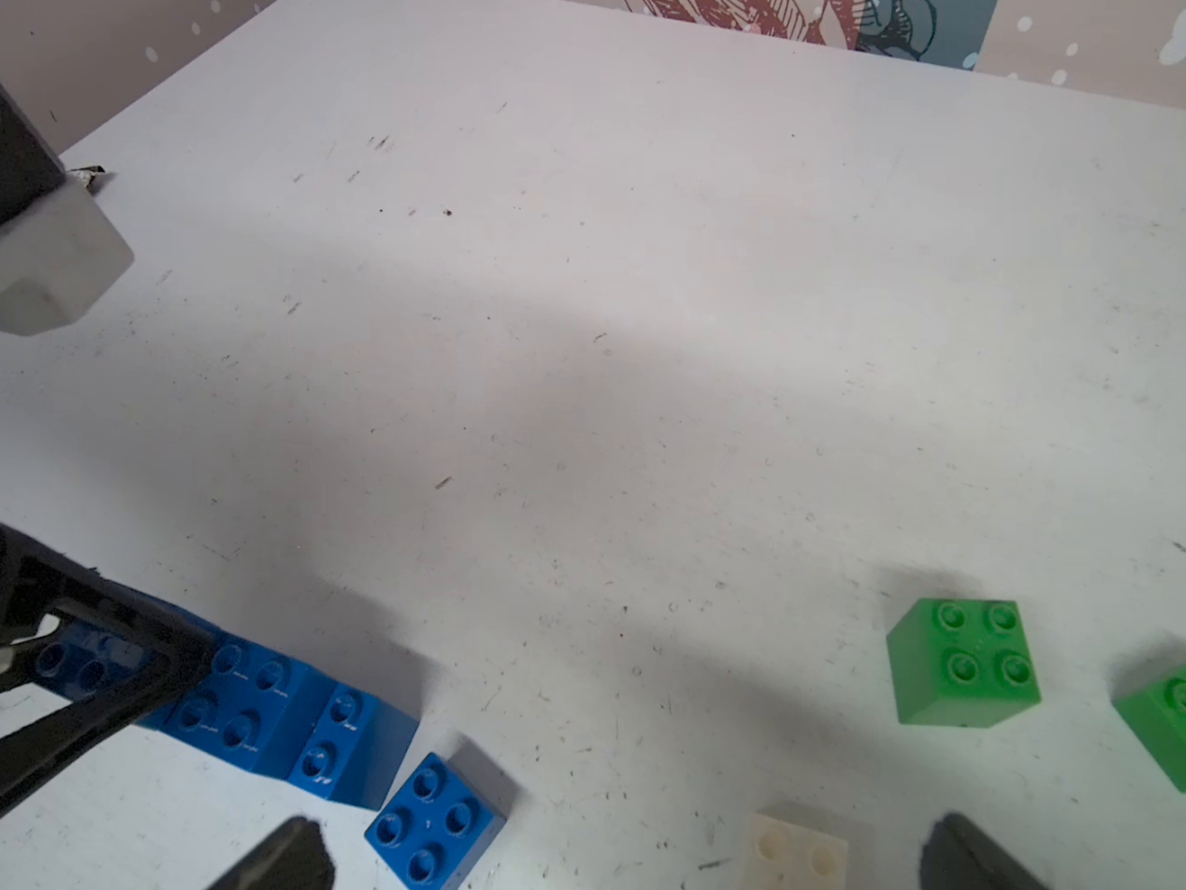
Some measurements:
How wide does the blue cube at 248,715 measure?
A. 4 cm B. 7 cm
A
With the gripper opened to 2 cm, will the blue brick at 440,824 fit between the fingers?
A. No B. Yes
A
